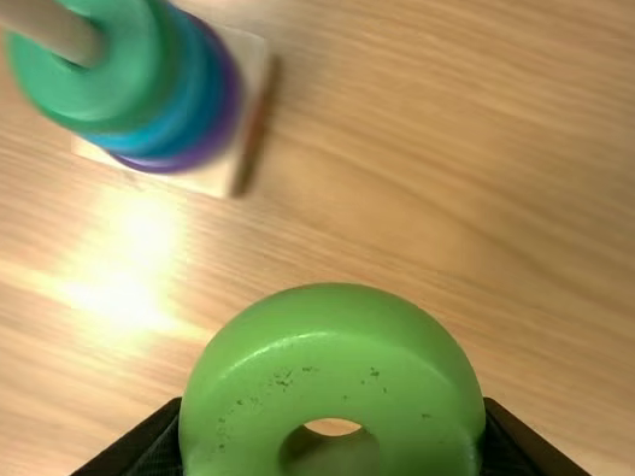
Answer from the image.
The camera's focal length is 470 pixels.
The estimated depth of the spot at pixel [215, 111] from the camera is 0.211 m.
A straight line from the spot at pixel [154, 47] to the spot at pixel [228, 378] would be 0.132 m long.
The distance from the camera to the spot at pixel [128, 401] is 0.278 m.
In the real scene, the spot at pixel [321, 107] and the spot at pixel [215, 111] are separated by 0.067 m, point to point.
